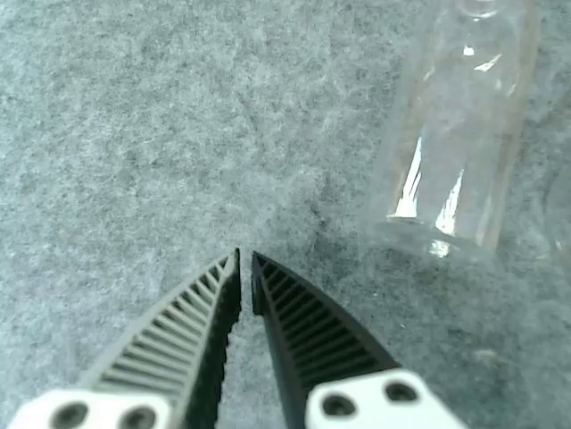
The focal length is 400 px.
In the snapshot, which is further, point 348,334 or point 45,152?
point 45,152

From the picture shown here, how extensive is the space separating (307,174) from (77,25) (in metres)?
0.114

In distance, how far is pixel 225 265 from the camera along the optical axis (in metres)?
0.123

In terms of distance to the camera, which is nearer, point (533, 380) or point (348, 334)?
point (348, 334)

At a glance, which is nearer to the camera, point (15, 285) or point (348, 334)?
point (348, 334)

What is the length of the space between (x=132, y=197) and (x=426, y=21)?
132mm

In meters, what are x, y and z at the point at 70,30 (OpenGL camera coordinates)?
(-0.088, 0.077, -0.165)

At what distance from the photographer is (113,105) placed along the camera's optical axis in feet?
0.518

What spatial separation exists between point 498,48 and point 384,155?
62mm

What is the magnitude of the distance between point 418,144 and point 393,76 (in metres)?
0.029

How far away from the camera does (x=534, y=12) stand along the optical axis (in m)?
0.159

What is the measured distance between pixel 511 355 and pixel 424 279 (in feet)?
0.120

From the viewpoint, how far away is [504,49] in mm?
155

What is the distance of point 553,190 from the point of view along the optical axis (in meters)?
0.143

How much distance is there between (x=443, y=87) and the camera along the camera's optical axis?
153mm

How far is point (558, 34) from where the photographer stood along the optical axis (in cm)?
15.4

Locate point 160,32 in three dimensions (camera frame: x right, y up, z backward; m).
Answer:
(-0.050, 0.075, -0.163)

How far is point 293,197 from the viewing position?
0.147 metres

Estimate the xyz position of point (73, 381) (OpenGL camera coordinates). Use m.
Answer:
(-0.073, -0.056, -0.139)

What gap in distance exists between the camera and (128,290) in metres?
0.144
